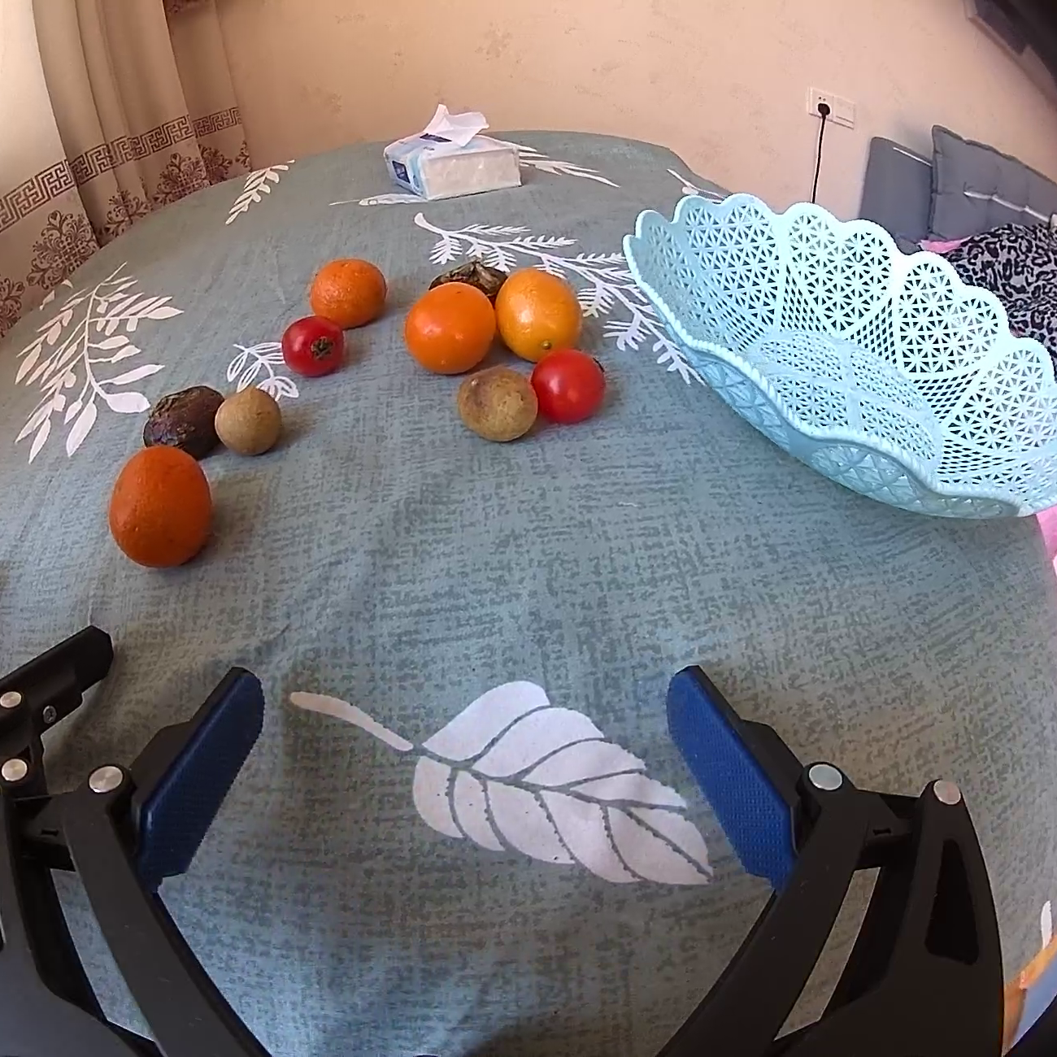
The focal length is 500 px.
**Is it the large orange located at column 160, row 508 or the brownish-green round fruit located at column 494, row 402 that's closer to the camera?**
large orange

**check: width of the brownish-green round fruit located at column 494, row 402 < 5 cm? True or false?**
true

